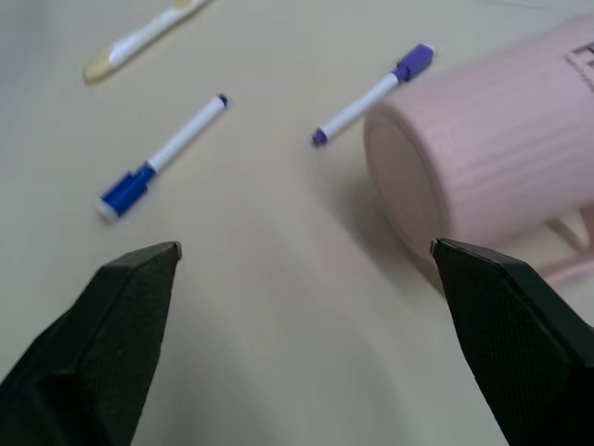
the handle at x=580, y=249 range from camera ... 18.3 centimetres
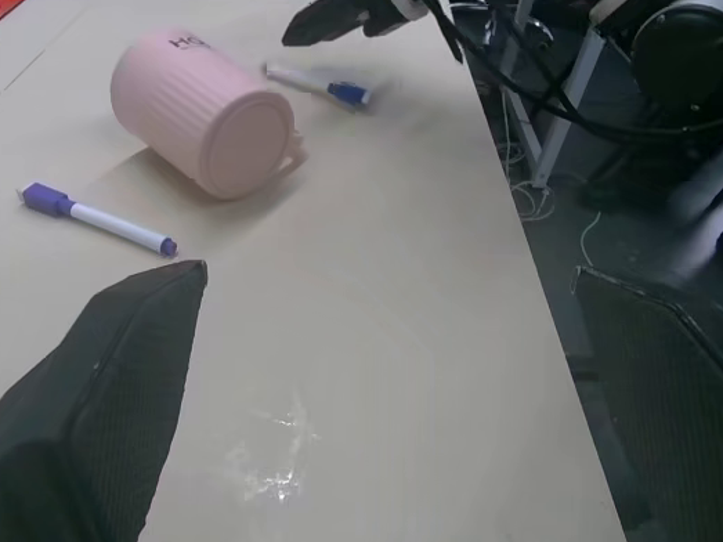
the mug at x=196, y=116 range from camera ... 29.5 centimetres
